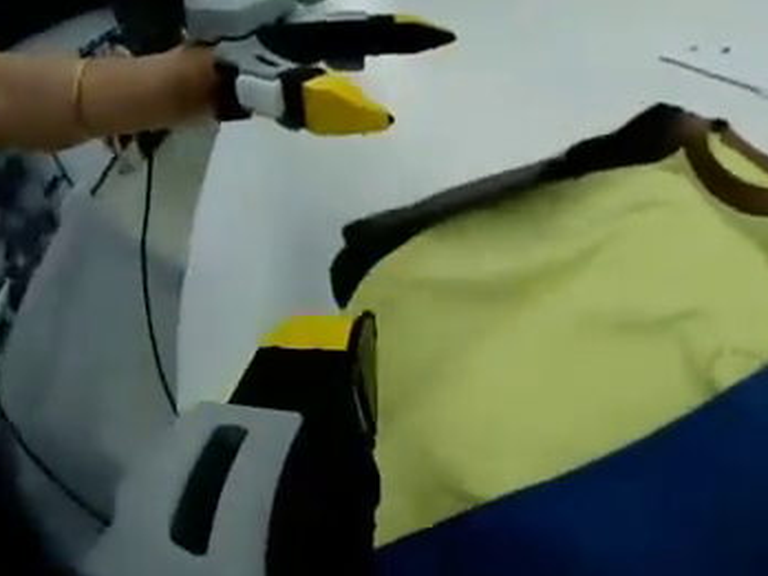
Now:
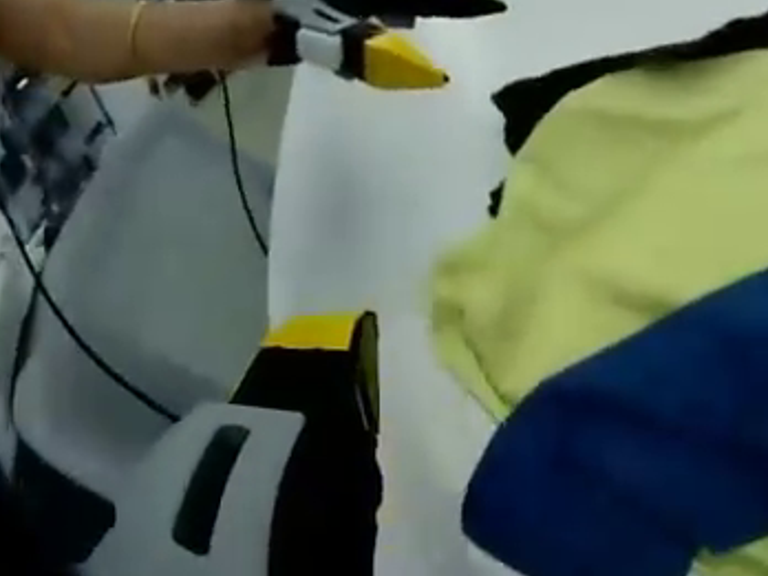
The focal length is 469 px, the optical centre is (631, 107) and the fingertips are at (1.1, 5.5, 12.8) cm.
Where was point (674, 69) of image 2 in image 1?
[513, 207]
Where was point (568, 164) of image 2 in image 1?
[408, 316]
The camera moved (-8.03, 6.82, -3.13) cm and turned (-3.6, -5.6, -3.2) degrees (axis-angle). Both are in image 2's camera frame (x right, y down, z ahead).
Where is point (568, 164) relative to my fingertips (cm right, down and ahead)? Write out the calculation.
Same point in image 1: (408, 316)
Lens distortion: too large to triangulate
Depth ≈ 25.4 cm
Right of the camera = (x - centre x) × depth / focal length = (568 - 631) × 25.4 / 469 = -3.4 cm
Down from the camera = (y - centre y) × depth / focal length = (164 - 107) × 25.4 / 469 = 3.1 cm
Offset = (right, down, depth) - fingertips = (-3.4, 3.1, 25.4) - (1.1, 5.5, 12.8) = (-4.5, -2.4, 12.6) cm
Between the fingers? no
